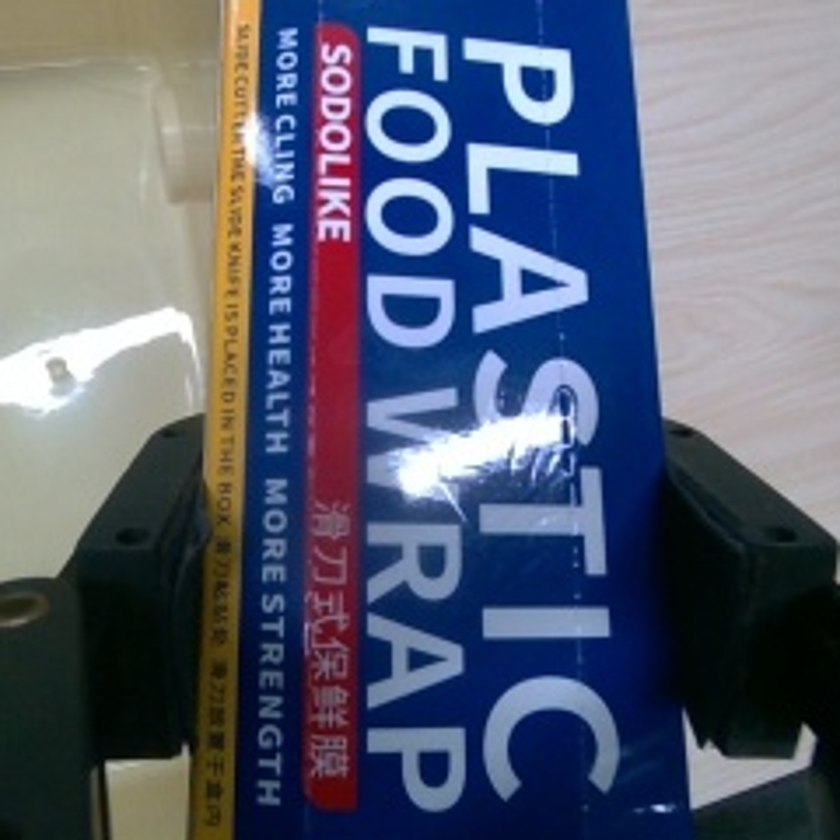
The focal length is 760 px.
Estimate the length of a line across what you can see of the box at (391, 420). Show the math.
Real span ~ 5.5 cm
Endpoints: (208, 420), (659, 420)
Span in the image = 659 - 208 = 451 px
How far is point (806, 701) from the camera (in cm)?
7.4
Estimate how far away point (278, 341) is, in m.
0.092
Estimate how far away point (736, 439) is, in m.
0.411
